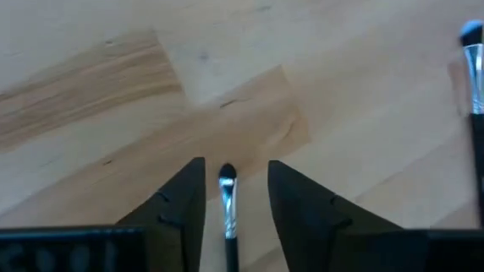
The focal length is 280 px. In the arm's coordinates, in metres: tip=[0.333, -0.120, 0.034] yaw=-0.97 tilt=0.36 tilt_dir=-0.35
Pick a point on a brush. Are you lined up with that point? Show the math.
Brush: pixel (227, 172)
Going straight down, the gripper lands at: (218, 153)
Error right in the picture ≈ 0.002 m
Error up in the picture ≈ -0.009 m
Picture right, in the arm's axes = (cos(yaw), sin(yaw)) = (cos(-0.97), sin(-0.97)) = (0.565, -0.825)
Picture up, in the arm's axes = (-sin(yaw), cos(yaw)) = (0.825, 0.565)
Move = error right * picture right + error up * picture up = 0.002 * (0.565, -0.825) + (-0.009) * (0.825, 0.565) = (-0.006, -0.007) m
Goal = tip + move = (0.333, -0.120) + (-0.006, -0.007) = (0.327, -0.127) m
Distance to move = sqrt((-0.006)^2 + (-0.007)^2) = 0.009 m
Lined up (within 0.02 m)? 0.009 < 0.02, so yes
